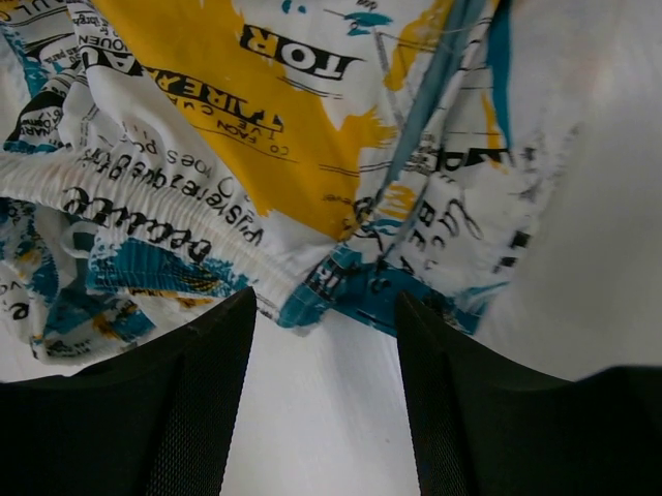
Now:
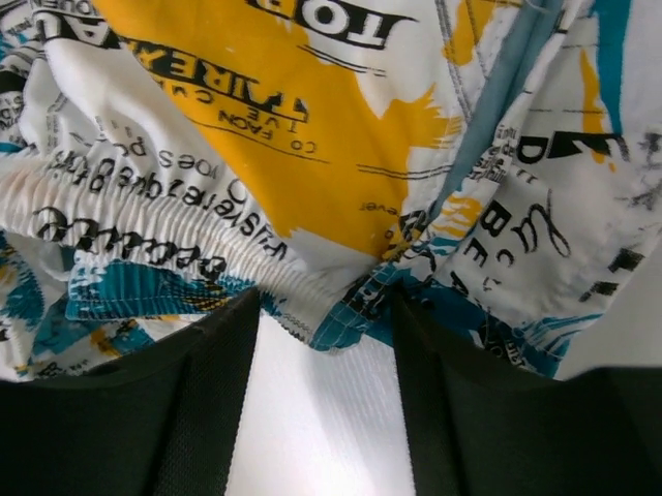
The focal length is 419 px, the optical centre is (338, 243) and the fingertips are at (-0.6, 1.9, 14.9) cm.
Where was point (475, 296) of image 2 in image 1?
[419, 274]
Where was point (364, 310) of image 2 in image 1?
[321, 290]
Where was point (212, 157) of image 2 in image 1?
[207, 159]
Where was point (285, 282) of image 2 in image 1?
[258, 265]
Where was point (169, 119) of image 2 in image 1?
[176, 128]
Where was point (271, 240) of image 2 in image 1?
[251, 225]
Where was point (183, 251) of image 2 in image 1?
[177, 233]
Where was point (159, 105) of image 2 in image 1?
[170, 117]
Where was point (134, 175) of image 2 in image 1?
[146, 168]
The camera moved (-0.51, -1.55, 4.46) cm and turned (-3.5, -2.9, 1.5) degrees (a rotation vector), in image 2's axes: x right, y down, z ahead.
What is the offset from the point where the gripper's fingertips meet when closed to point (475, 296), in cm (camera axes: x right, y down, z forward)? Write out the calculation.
Same point in image 1: (419, 274)
Lens distortion: small
With the camera's turn undone = (419, 274) rotated by (3.5, 2.9, -1.5) degrees = (441, 246)
Disparity in y = 246 − 296 = -50 px
Pixels from centre = 246 − 243 = 3 px
Depth = (focal length × move down − pixels from centre × move ahead) ÷ disparity = (419 × (-1.55) − 3 × 4.46) ÷ (-50) = (-649.45 − 13.38) ÷ (-50) = -662.83 ÷ (-50) = 13.3 cm
Right of the camera = (x − centre x) × depth ÷ focal length = (475 − 338) × 13.3 ÷ 419 = 4.3 cm
Down from the camera = (y − centre y) × depth ÷ focal length = (296 − 243) × 13.3 ÷ 419 = 1.7 cm
Offset = (right, down, depth) − fingertips = (4.3, 1.7, 13.3) − (-0.6, 1.9, 14.9) = (4.9, -0.2, -1.6) cm
Between the fingers? maybe
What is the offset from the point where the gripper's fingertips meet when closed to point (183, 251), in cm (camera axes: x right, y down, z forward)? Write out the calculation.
Same point in image 1: (177, 233)
Lens distortion: small
With the camera's turn undone = (177, 233) rotated by (3.5, 2.9, -1.5) degrees = (200, 212)
Disparity in y = 212 − 251 = -39 px
Pixels from centre = 212 − 243 = -31 px
Depth = (focal length × move down − pixels from centre × move ahead) ÷ disparity = (419 × (-1.55) − (-31) × 4.46) ÷ (-39) = (-649.45 − (-138.26)) ÷ (-39) = -511.19 ÷ (-39) = 13.1 cm
Right of the camera = (x − centre x) × depth ÷ focal length = (183 − 338) × 13.1 ÷ 419 = -4.8 cm
Down from the camera = (y − centre y) × depth ÷ focal length = (251 − 243) × 13.1 ÷ 419 = 0.3 cm
Offset = (right, down, depth) − fingertips = (-4.8, 0.3, 13.1) − (-0.6, 1.9, 14.9) = (-4.2, -1.6, -1.8) cm
Between the fingers? no
